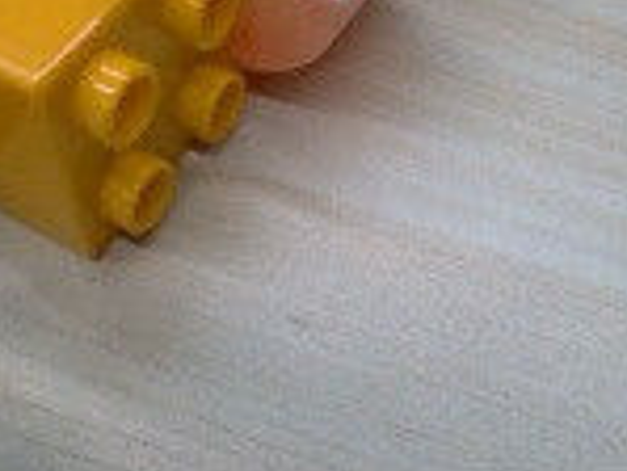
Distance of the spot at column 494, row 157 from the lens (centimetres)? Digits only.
12.4

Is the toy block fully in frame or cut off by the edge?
cut off by the edge

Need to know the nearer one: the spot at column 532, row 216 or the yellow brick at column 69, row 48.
yellow brick at column 69, row 48

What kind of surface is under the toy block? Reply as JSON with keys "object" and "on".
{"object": "toy block", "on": "light wood-grain surface"}

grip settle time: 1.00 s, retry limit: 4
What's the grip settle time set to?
1.00 s

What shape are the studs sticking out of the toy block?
short hollow cylinders

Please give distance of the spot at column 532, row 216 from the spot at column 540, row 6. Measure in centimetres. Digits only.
3.7

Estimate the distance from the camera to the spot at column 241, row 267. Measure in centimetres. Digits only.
11.4

